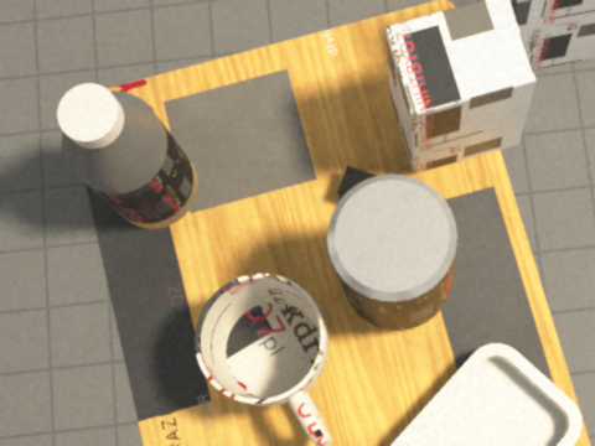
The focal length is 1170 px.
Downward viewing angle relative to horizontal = 76 degrees
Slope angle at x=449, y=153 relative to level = 90 degrees
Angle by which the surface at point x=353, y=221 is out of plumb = 90 degrees
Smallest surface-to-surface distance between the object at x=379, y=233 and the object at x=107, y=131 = 0.101 meters
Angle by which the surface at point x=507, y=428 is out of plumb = 90 degrees
